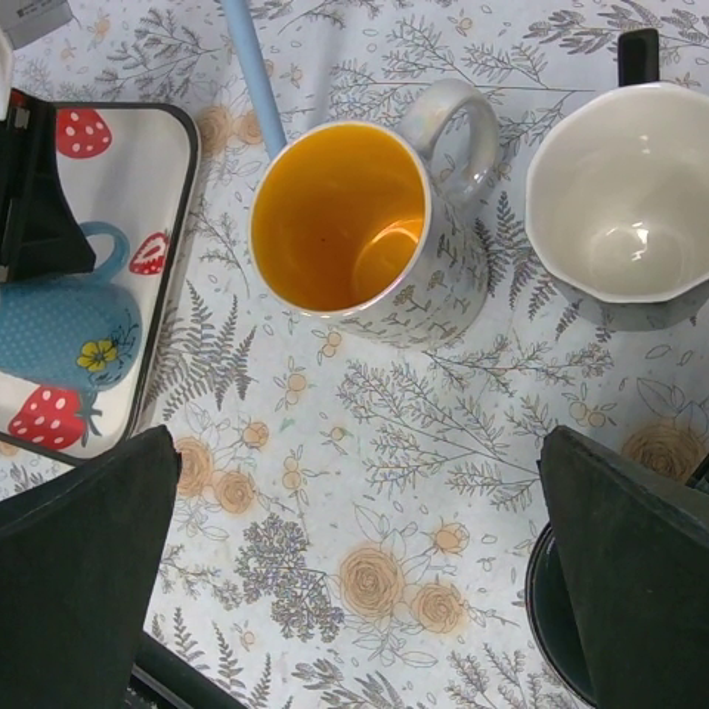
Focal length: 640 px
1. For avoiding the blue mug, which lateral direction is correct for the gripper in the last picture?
right
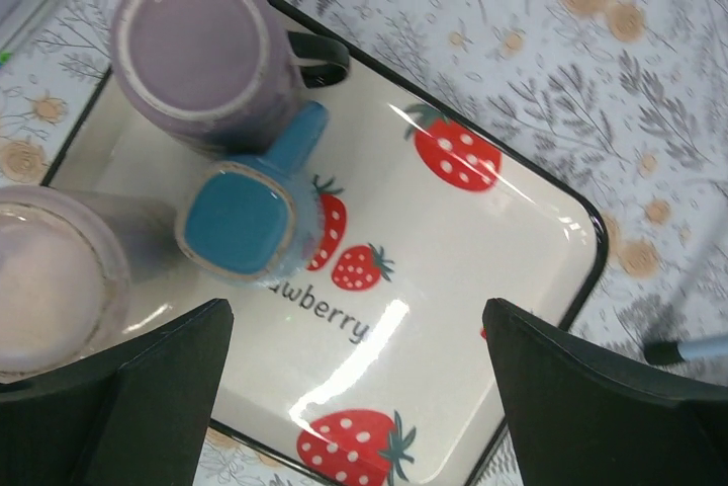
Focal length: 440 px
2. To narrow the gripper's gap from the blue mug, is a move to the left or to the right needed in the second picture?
left
